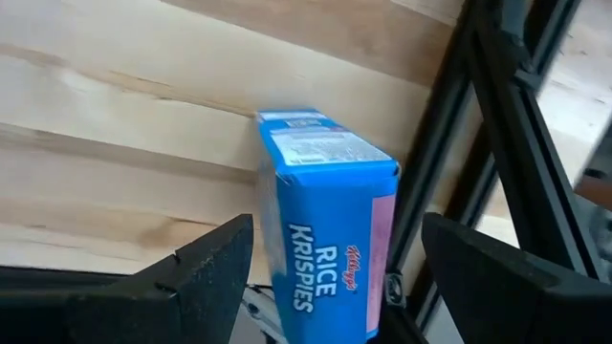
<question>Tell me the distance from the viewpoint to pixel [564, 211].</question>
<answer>14.1 cm</answer>
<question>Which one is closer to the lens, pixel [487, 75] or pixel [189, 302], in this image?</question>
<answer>Pixel [189, 302]</answer>
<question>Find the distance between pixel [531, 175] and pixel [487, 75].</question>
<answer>7.1 cm</answer>
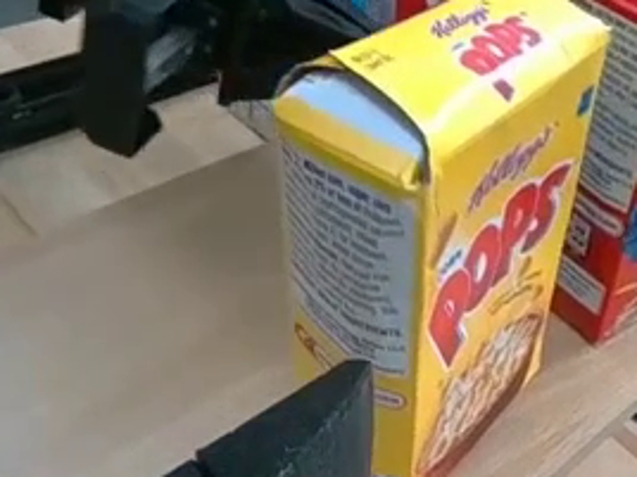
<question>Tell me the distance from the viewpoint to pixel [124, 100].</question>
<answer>25.0 cm</answer>
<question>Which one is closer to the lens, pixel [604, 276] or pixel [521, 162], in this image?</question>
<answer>Pixel [521, 162]</answer>
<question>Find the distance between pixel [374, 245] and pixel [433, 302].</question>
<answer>1.9 cm</answer>
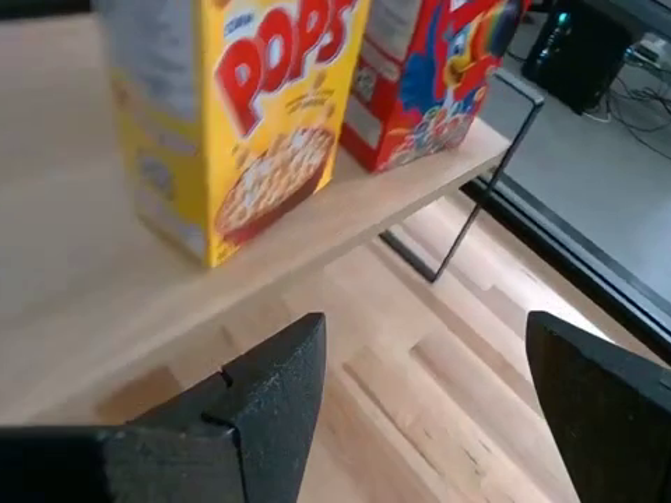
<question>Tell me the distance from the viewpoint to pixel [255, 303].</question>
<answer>17.0 cm</answer>
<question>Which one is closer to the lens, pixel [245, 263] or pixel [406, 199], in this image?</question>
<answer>Pixel [245, 263]</answer>
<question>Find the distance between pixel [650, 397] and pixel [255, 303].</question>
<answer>13.3 cm</answer>
